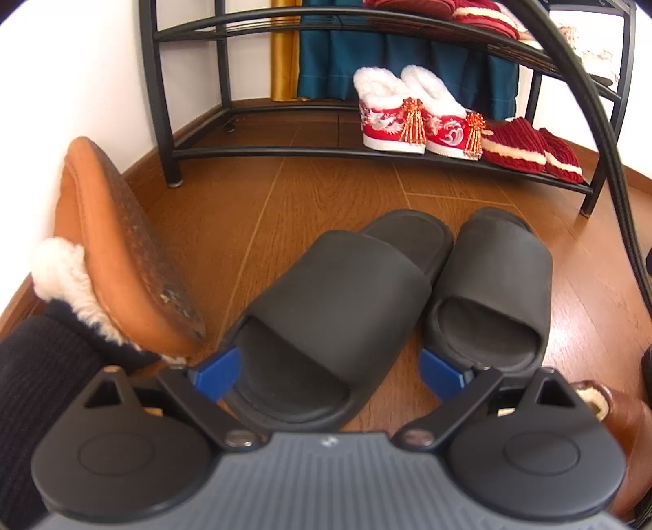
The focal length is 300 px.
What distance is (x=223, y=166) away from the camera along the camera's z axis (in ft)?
1.63

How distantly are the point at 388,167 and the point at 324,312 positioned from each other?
0.39 m

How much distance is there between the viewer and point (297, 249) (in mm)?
326

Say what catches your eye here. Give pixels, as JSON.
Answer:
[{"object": "black metal shoe rack", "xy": [171, 102]}]

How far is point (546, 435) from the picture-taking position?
0.05 metres

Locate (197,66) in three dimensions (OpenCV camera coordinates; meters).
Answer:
(-0.271, -0.438, 0.472)

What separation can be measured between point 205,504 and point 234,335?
17.6 centimetres

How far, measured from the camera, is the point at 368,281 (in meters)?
0.19

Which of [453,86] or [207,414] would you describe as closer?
[207,414]

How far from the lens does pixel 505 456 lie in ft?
0.16

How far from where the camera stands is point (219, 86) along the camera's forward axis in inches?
23.21

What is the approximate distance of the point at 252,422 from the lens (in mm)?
162

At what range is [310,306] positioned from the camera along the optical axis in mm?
191

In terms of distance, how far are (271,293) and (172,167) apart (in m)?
0.35

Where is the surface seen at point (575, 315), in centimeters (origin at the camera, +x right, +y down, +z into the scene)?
(27.6, 4.1, 25.4)

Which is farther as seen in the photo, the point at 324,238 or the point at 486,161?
the point at 486,161

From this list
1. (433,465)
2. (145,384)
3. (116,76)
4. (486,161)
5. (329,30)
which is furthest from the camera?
(329,30)
